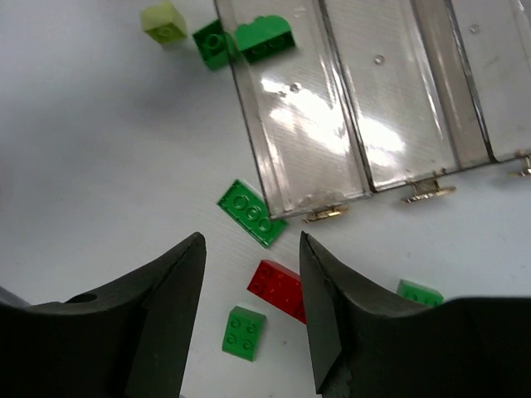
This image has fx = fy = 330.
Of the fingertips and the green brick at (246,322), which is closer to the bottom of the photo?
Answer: The green brick at (246,322) is closer to the bottom edge than the fingertips.
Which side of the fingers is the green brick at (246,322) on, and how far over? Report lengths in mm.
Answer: The off-center distance of the green brick at (246,322) from the gripper centerline is 12 mm left.
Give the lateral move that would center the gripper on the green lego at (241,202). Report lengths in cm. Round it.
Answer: Laterally, the green lego at (241,202) lies away from the gripper tips by 2 cm left.
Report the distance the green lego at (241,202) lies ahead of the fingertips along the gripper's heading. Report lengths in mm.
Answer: Only counting the approach direction, the green lego at (241,202) is forward of the fingertip plane by 115 mm.
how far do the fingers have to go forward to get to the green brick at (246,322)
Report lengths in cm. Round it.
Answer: Moving straight along its axis, the tool tip reaches the level of the green brick at (246,322) after 2 cm.
